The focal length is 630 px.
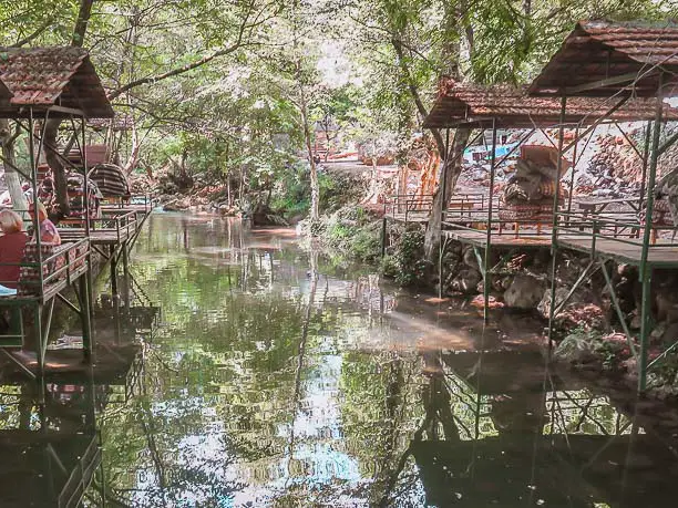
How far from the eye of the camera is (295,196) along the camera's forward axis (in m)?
33.5

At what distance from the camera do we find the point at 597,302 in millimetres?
12528

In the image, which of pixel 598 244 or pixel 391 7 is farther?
pixel 598 244

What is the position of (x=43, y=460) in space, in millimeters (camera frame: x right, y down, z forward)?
(-3405, 2392, 7058)

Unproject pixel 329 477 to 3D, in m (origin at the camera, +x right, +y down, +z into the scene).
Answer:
(-0.11, 2.41, 6.83)

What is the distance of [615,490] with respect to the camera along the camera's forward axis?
685 cm

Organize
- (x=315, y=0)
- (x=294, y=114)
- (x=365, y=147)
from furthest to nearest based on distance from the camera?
1. (x=365, y=147)
2. (x=294, y=114)
3. (x=315, y=0)

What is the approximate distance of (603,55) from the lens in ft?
31.5

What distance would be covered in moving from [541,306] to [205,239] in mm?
16644

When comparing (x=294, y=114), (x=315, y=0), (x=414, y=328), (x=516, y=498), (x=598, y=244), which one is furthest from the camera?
(x=294, y=114)

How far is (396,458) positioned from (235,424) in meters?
2.12

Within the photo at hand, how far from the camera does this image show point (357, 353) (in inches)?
449

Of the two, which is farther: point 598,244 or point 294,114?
point 294,114

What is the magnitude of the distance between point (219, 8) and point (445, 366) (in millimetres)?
9537

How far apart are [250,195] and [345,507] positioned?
97.8 feet

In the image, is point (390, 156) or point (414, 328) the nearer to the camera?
point (414, 328)

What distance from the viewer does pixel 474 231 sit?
1437cm

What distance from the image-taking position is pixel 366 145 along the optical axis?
3217 cm

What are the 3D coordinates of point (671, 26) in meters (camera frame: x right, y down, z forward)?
(4.51, -3.11, 9.05)

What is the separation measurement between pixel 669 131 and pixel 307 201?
1675 cm

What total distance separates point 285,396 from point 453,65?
10.8 m

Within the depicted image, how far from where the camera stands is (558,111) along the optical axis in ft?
44.5

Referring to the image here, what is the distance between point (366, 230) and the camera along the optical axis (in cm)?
2349
